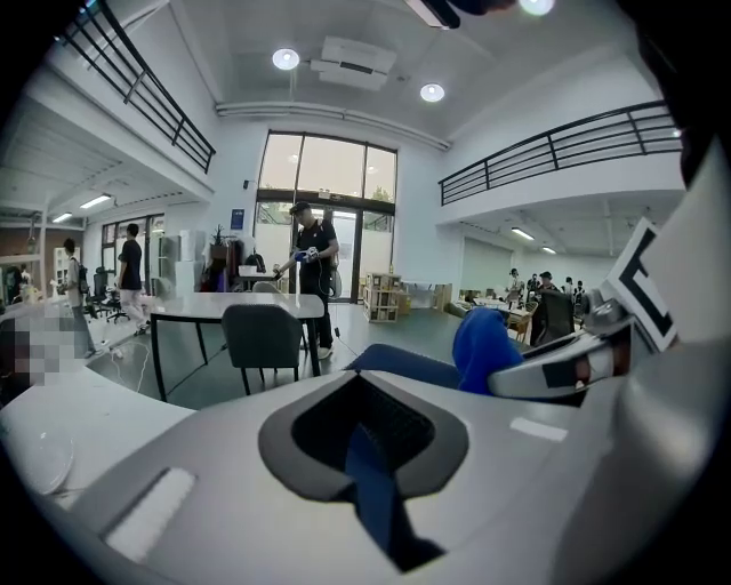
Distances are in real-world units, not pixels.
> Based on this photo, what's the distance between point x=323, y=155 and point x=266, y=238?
2.41 metres
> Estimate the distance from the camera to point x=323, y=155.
3.49 metres
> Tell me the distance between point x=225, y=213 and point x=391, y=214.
3.83 metres
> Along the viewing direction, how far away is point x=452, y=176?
3.62 metres
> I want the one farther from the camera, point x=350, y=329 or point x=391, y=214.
point x=391, y=214
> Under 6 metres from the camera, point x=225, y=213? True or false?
true
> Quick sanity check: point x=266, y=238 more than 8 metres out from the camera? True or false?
false
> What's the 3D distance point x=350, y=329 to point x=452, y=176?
4.45 metres
